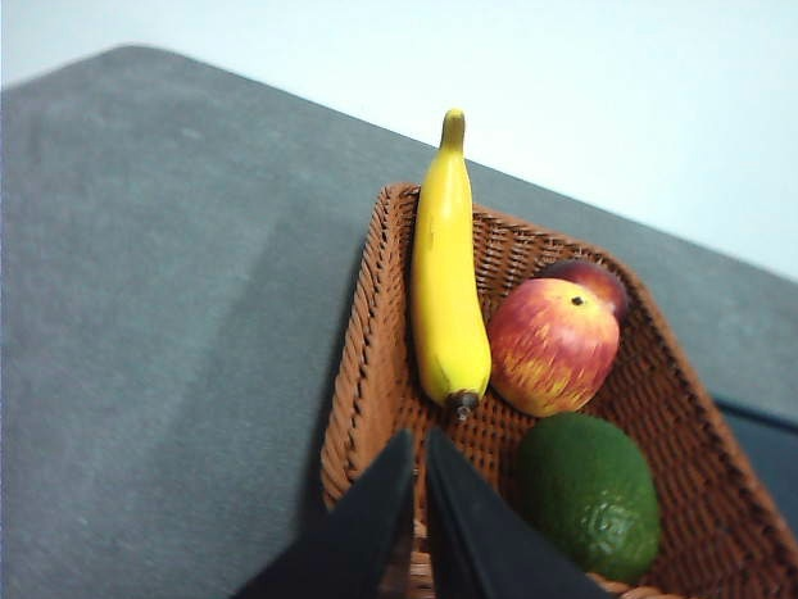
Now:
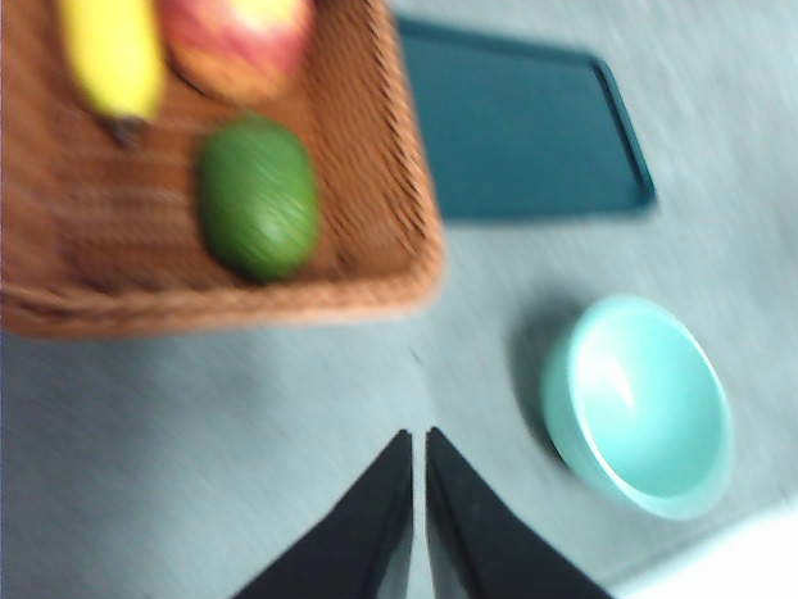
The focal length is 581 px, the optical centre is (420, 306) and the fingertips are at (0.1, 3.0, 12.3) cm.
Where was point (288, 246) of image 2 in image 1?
[634, 549]
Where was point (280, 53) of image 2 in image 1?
[597, 365]
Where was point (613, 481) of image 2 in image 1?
out of view
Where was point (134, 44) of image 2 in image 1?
[480, 342]
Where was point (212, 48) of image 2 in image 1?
[540, 354]
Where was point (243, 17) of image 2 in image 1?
[572, 329]
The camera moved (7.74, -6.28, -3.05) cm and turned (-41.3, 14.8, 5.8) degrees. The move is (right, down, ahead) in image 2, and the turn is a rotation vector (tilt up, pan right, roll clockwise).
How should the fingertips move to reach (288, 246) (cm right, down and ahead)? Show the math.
In image 1: (634, 549)
Lens distortion: small
With the camera's turn undone = (634, 549) rotated by (41.3, -14.8, -5.8) degrees = (468, 93)
Shift in x = 468 - 288 = 180 px
Pixels from centre = 468 - 420 = 48 px
Depth = (focal length * move right - pixels from centre * move ahead) / shift = (581 * 7.74 - 48 * (-3.05)) / 180 = (4496.94 - (-146.4)) / 180 = 4643.34 / 180 = 25.8 cm
Right of the camera = (x - centre x) * depth / focal length = (288 - 420) * 25.8 / 581 = -5.9 cm
Down from the camera = (y - centre y) * depth / focal length = (246 - 306) * 25.8 / 581 = -2.7 cm
From the fingertips = (right, down, depth) - fingertips = (-5.9, -2.7, 25.8) - (0.1, 3.0, 12.3) = (-6.0, -5.7, 13.5) cm
If I closed now, would that point be between the fingertips? no
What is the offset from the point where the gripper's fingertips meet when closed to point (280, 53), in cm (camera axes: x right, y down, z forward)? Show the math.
In image 1: (597, 365)
Lens distortion: small
With the camera's turn undone = (597, 365) rotated by (41.3, -14.8, -5.8) degrees = (438, -117)
Shift in y = -117 - 53 = -170 px
Pixels from centre = -117 - 306 = -423 px
Depth = (focal length * move down - pixels from centre * move ahead) / shift = (581 * (-6.28) - (-423) * (-3.05)) / (-170) = (-3648.68 - 1290.15) / (-170) = -4938.83 / (-170) = 29.1 cm
Right of the camera = (x - centre x) * depth / focal length = (280 - 420) * 29.1 / 581 = -7.0 cm
Down from the camera = (y - centre y) * depth / focal length = (53 - 306) * 29.1 / 581 = -12.7 cm
From the fingertips = (right, down, depth) - fingertips = (-7.0, -12.7, 29.1) - (0.1, 3.0, 12.3) = (-7.1, -15.7, 16.8) cm
If I closed now, would that point be between the fingertips? no
